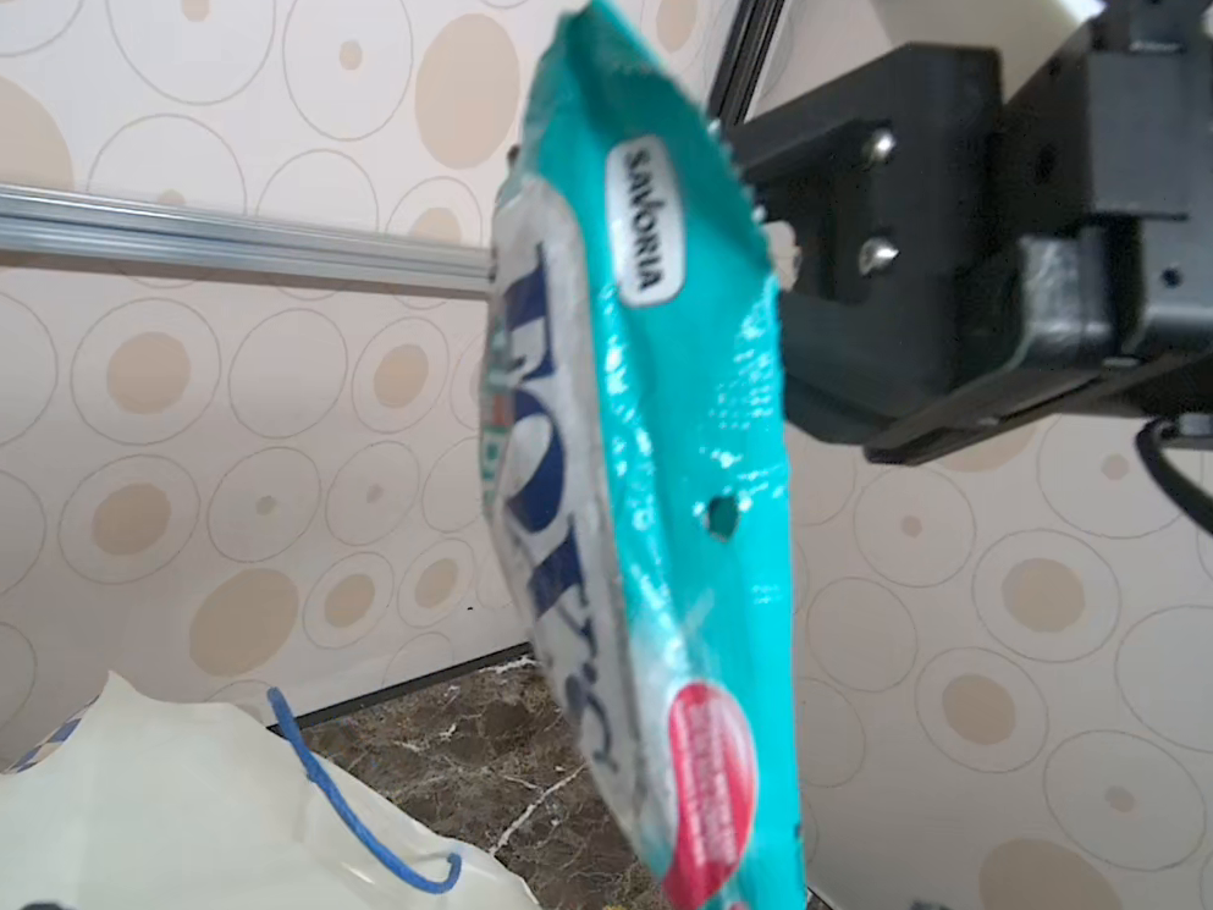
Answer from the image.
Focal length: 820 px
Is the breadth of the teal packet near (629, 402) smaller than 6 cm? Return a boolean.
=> true
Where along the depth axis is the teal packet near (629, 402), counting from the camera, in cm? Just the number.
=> 11.3
